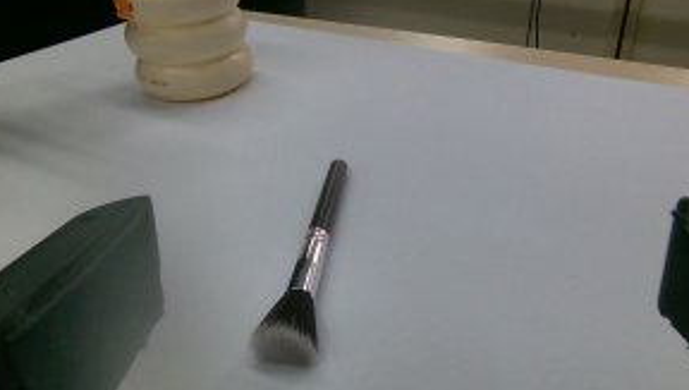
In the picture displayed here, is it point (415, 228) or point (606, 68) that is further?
point (606, 68)

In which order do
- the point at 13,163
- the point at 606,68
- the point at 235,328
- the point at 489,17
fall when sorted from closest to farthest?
the point at 235,328
the point at 13,163
the point at 606,68
the point at 489,17

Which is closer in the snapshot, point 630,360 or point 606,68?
point 630,360

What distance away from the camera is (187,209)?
310 millimetres

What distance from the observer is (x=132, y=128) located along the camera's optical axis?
0.410 metres

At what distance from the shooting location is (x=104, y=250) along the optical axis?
72 mm

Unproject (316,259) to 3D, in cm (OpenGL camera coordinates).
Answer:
(-1.3, -3.1, -25.4)

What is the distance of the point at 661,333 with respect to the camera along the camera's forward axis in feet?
0.678

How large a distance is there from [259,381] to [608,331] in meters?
0.143

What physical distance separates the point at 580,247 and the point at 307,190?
0.510ft

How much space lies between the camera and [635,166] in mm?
309

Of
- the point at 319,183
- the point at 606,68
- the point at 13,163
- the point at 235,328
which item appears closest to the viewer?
the point at 235,328

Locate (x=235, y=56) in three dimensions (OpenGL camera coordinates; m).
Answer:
(-0.093, 0.119, -0.445)

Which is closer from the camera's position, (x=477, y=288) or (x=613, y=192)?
(x=477, y=288)

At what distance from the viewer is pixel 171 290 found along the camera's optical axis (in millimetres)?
253

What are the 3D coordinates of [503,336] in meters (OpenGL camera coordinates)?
(0.066, -0.058, -0.214)

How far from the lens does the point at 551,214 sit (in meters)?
0.278

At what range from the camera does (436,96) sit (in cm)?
41.6

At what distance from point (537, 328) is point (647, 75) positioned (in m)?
0.362

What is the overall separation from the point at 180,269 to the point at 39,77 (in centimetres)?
38.1

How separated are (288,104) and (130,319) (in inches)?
14.18

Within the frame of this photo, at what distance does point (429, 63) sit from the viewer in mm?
478

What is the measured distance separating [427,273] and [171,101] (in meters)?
0.296
